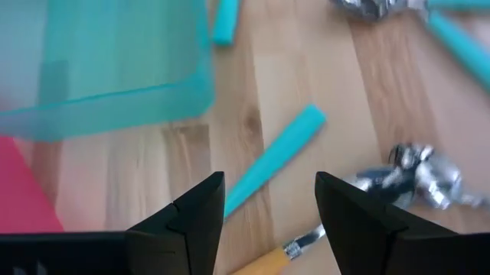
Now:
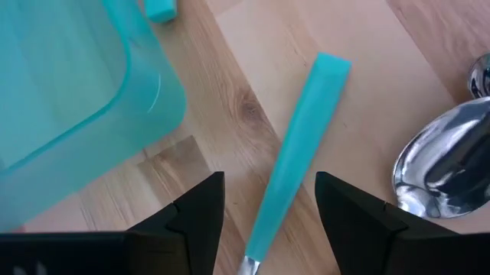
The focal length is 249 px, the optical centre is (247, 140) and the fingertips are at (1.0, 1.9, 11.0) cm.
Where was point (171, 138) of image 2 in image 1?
[193, 121]
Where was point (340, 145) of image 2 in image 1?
[301, 166]
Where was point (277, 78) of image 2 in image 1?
[278, 109]
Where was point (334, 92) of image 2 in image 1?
[310, 130]
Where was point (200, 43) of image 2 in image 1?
[238, 68]
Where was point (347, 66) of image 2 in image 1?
[323, 118]
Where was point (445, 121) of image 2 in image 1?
[382, 171]
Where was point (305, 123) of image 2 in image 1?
[284, 143]
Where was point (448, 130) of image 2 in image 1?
[383, 175]
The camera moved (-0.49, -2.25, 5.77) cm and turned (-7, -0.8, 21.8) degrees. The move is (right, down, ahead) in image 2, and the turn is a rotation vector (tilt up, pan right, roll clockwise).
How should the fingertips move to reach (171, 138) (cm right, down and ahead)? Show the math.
Same point in image 1: (193, 121)
Lens distortion: small
With the camera's turn undone = (193, 121) rotated by (7, 0.8, -21.8) degrees = (187, 112)
Disparity in y = 112 - 138 = -26 px
Pixels from centre = 112 - 140 = -28 px
Depth = (focal length × move down - pixels from centre × move ahead) / disparity = (249 × (-2.25) - (-28) × 5.77) / (-26) = (-560.25 - (-161.56)) / (-26) = -398.69 / (-26) = 15.3 cm
Right of the camera = (x - centre x) × depth / focal length = (171 - 247) × 15.3 / 249 = -4.7 cm
Down from the camera = (y - centre y) × depth / focal length = (138 - 140) × 15.3 / 249 = -0.1 cm
Offset = (right, down, depth) - fingertips = (-4.7, -0.1, 15.3) - (1.0, 1.9, 11.0) = (-5.7, -2.0, 4.3) cm
Between the fingers? no
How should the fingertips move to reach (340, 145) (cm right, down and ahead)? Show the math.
Same point in image 1: (301, 166)
Lens distortion: small
With the camera's turn undone = (301, 166) rotated by (7, 0.8, -21.8) degrees = (305, 114)
Disparity in x = 305 - 340 = -35 px
Pixels from centre = 305 - 247 = 58 px
Depth = (focal length × move right - pixels from centre × move ahead) / disparity = (249 × (-0.49) - 58 × 5.77) / (-35) = (-122.01 - 334.66) / (-35) = -456.67 / (-35) = 13.0 cm
Right of the camera = (x - centre x) × depth / focal length = (340 - 247) × 13.0 / 249 = 4.9 cm
Down from the camera = (y - centre y) × depth / focal length = (145 - 140) × 13.0 / 249 = 0.3 cm
Offset = (right, down, depth) - fingertips = (4.9, 0.3, 13.0) - (1.0, 1.9, 11.0) = (3.9, -1.6, 2.0) cm
Between the fingers? no
